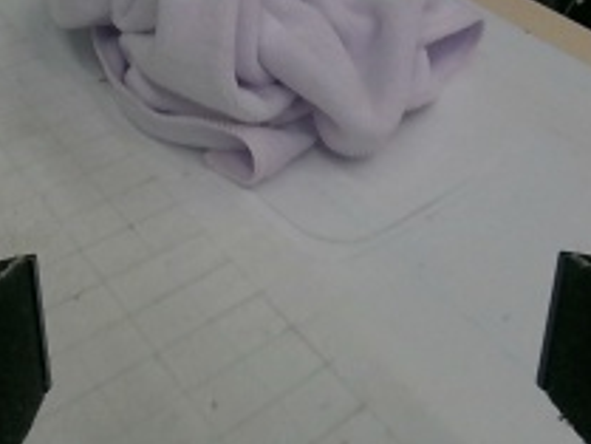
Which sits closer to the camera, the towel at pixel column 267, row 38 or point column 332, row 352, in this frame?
point column 332, row 352
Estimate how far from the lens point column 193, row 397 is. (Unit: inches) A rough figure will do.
8 inches
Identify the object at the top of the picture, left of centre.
It is a crumpled piece of pale lavender cloth.
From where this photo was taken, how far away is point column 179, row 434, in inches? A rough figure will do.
8 inches
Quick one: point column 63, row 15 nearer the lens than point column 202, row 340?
no
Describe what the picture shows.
A rumpled pale purple cloth lies on a whitish surface marked with faint grid lines, with dark gripper fingers at the left and right edges.
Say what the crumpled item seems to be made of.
Soft fabric
